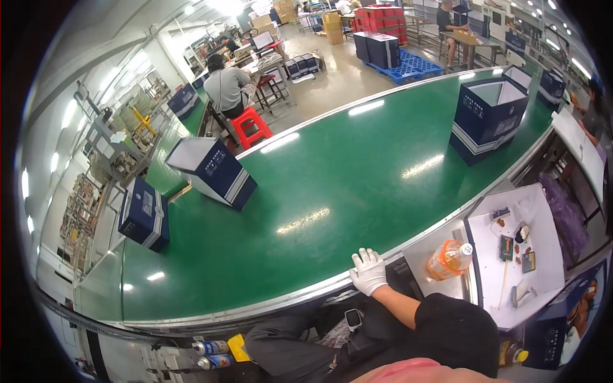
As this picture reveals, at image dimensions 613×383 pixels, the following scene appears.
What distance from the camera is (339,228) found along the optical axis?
0.69 metres

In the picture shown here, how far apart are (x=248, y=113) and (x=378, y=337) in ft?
7.12

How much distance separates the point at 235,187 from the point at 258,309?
50.3 centimetres

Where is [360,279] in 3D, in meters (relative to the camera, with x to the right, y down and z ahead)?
(0.123, 0.270, 0.544)

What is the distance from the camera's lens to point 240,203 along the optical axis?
33.23 inches

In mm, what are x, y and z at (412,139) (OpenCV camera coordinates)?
(424, -238, 811)

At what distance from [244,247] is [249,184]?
287mm

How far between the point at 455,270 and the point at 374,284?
0.24m

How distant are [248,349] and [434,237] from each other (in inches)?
28.23

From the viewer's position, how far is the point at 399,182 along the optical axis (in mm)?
721

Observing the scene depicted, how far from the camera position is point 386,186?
72.5 cm

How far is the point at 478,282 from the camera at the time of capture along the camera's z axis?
41.4cm

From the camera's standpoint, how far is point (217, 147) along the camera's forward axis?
65.4cm

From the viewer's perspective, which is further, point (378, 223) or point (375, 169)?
point (375, 169)

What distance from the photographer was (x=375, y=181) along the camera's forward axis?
29.14 inches

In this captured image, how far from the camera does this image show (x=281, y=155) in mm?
968

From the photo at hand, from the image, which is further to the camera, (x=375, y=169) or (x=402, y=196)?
(x=375, y=169)

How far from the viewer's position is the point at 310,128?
1.03 metres

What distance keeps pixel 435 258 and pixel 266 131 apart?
2.14 m

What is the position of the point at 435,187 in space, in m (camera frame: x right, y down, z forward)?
(0.454, -0.013, 0.675)
